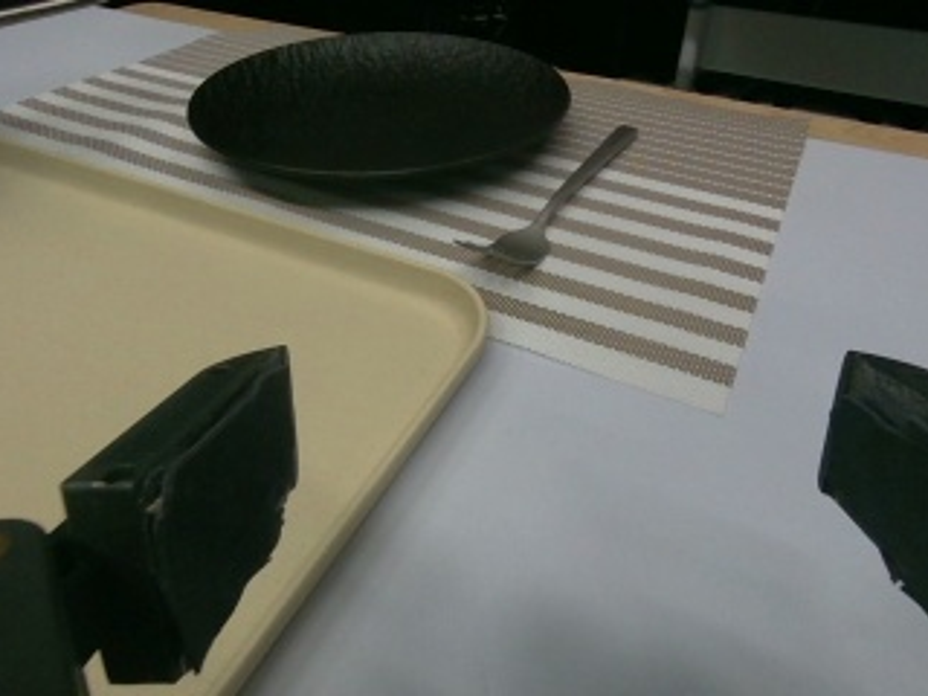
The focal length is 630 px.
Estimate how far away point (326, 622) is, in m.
0.154
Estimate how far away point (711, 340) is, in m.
0.233
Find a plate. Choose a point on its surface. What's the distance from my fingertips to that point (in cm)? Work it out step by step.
Where the fingertips would meet: pixel (544, 383), depth ≈ 11.2 cm
Plate: pixel (375, 97), depth ≈ 38.1 cm
Ahead = object depth - fingertip depth = 38.1 - 11.2 = 26.9 cm
Right of the fingertips ≈ -8.1 cm
Down from the fingertips ≈ -15.8 cm
Straight-line distance = √(ahead² + right² + down²) = √(26.9² + (-8.1)² + (-15.8)²) = 32.2 cm
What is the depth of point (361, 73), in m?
0.401
